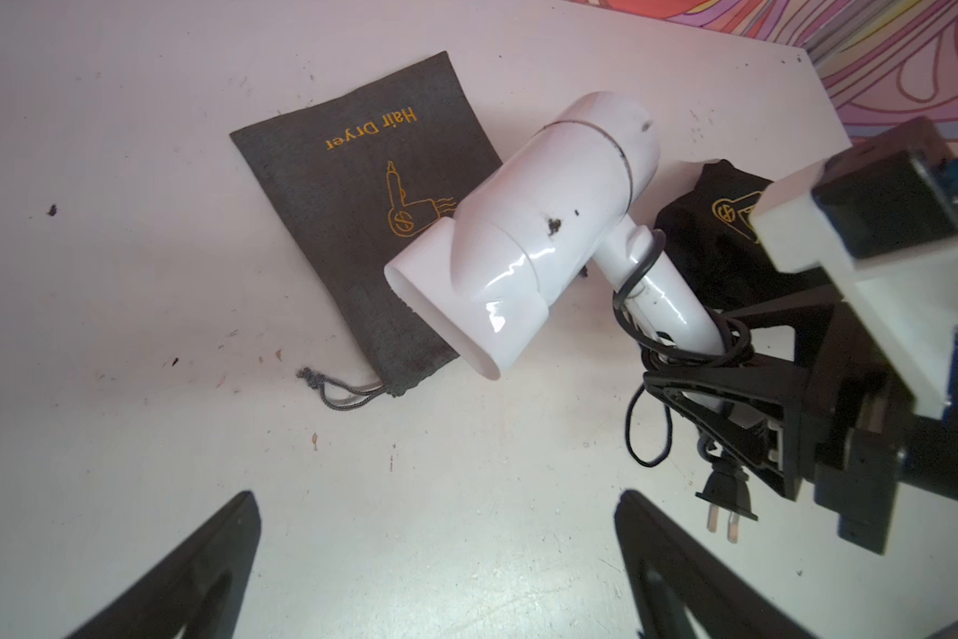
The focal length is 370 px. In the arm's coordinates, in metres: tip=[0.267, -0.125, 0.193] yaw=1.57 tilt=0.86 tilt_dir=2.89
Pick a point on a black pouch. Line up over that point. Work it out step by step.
Black pouch: at (366, 165)
Going straight down, the gripper lands at: (366, 473)
Gap right in the image ≈ -0.016 m
Gap up in the image ≈ 0.226 m
Image right, in the arm's axes = (cos(yaw), sin(yaw)) = (cos(1.57), sin(1.57)) = (0.001, 1.000)
Image up, in the arm's axes = (-sin(yaw), cos(yaw)) = (-1.000, 0.001)
Move = gap right × image right + gap up × image up = -0.016 × (0.001, 1.000) + 0.226 × (-1.000, 0.001) = (-0.226, -0.016) m
Target = tip + move = (0.267, -0.125) + (-0.226, -0.016) = (0.041, -0.141) m
Length of the move = √((-0.226)² + (-0.016)²) = 0.227 m
Lined up before the move (within 0.02 m)? 0.227 ≥ 0.02, so no
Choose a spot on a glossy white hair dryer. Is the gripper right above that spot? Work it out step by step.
Glossy white hair dryer: at (483, 274)
Going straight down, the gripper lands at: (366, 473)
Gap right in the image ≈ 0.029 m
Gap up in the image ≈ 0.080 m
Image right, in the arm's axes = (cos(yaw), sin(yaw)) = (cos(1.57), sin(1.57)) = (0.001, 1.000)
Image up, in the arm's axes = (-sin(yaw), cos(yaw)) = (-1.000, 0.001)
Move = gap right × image right + gap up × image up = 0.029 × (0.001, 1.000) + 0.080 × (-1.000, 0.001) = (-0.080, 0.029) m
Target = tip + move = (0.267, -0.125) + (-0.080, 0.029) = (0.187, -0.096) m
Length of the move = √((-0.080)² + 0.029²) = 0.085 m
Lined up (within 0.02 m)? 0.085 ≥ 0.02, so no
